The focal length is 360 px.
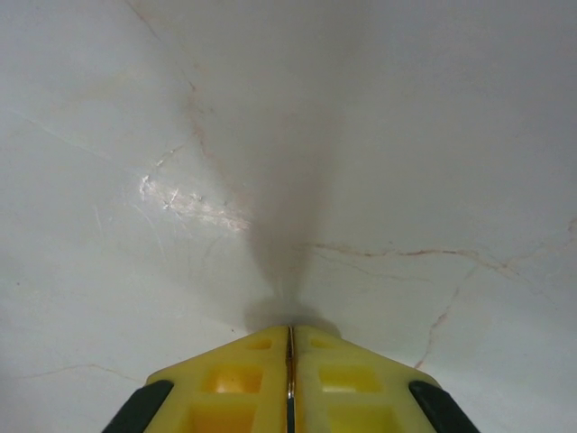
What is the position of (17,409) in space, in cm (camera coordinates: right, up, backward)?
(-10.4, -7.4, -13.6)

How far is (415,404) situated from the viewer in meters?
0.057

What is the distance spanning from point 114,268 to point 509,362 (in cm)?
10.9

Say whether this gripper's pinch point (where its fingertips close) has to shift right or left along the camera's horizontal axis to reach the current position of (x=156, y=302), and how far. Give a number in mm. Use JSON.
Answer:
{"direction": "left", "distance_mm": 39}

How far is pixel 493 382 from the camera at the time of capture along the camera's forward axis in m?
0.093

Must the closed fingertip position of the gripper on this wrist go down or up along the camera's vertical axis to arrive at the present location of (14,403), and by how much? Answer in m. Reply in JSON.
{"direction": "down", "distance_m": 0.038}

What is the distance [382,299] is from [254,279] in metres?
0.033

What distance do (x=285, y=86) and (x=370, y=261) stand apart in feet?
0.147

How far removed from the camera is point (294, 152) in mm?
78

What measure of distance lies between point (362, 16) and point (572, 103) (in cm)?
4.2

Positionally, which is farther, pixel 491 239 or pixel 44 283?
pixel 44 283

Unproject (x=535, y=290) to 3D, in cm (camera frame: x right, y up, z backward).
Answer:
(5.8, -1.7, -8.1)

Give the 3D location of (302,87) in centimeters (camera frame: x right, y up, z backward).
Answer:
(0.3, 2.7, -7.3)

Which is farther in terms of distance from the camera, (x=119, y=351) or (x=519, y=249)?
(x=119, y=351)

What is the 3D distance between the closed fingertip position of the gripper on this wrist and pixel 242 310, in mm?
16

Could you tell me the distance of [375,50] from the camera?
6.8cm

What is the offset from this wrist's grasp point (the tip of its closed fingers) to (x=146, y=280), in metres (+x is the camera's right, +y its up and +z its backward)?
(-0.041, 0.016, -0.006)

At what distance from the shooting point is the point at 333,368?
0.071m

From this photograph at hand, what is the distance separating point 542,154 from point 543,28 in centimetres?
2.3

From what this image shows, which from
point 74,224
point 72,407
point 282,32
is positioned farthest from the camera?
point 72,407

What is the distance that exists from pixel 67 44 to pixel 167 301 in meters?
0.068

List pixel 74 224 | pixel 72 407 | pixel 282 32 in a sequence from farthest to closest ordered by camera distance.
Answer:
pixel 72 407, pixel 74 224, pixel 282 32

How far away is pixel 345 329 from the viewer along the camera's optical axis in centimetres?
9.5

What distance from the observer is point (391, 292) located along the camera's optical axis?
0.288 ft

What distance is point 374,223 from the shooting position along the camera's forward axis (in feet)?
0.268

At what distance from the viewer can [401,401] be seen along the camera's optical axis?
5.8 cm

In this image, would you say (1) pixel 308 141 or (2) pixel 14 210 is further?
(2) pixel 14 210
